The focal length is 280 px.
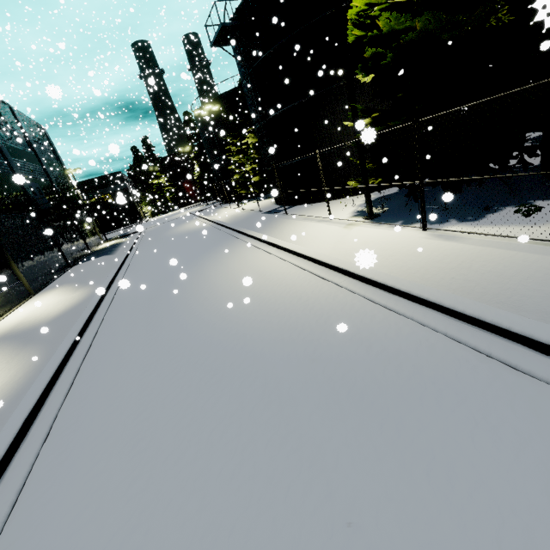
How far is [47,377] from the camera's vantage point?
20.5 ft

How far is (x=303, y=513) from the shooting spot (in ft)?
8.93

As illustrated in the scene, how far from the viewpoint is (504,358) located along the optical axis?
3.59 metres

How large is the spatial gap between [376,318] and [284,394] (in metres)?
2.31

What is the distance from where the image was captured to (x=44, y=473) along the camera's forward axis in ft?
13.5

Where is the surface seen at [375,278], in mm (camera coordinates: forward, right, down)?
(6117, 2246, 86)

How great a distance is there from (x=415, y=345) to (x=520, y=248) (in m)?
3.80

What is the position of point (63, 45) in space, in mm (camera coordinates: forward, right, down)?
(8414, -6481, -7007)

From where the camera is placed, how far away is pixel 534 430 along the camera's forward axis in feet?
9.27

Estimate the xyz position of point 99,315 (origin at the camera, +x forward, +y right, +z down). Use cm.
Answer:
(997, -637, 148)

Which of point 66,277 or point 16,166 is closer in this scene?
point 66,277

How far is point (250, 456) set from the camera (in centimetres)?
342

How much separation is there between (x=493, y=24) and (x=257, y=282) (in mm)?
9277

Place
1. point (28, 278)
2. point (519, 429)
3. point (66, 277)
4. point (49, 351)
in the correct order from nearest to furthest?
point (519, 429) < point (49, 351) < point (28, 278) < point (66, 277)

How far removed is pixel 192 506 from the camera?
3.09 meters

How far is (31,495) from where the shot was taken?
3830 mm

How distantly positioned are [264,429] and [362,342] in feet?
7.09

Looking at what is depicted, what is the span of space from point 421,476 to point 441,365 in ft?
5.30

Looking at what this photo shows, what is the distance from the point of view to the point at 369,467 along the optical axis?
2.93 meters

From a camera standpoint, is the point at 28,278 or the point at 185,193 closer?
the point at 28,278

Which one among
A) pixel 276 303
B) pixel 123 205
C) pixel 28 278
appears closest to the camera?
pixel 276 303

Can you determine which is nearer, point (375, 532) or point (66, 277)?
point (375, 532)

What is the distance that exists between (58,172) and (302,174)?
3119 centimetres
